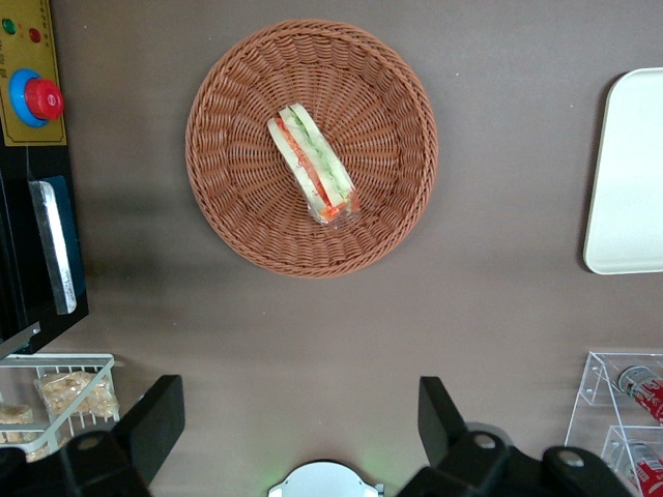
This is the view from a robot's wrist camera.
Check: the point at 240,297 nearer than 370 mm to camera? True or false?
false
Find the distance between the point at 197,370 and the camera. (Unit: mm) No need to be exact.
approx. 621 mm
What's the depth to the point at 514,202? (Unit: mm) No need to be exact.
approx. 538 mm
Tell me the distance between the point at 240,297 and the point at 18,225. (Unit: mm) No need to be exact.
approx. 272 mm
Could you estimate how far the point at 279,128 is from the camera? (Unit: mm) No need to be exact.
approx. 465 mm
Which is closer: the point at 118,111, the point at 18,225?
the point at 18,225
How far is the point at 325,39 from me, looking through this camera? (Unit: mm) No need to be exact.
approx. 437 mm
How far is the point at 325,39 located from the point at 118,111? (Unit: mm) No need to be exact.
approx. 273 mm
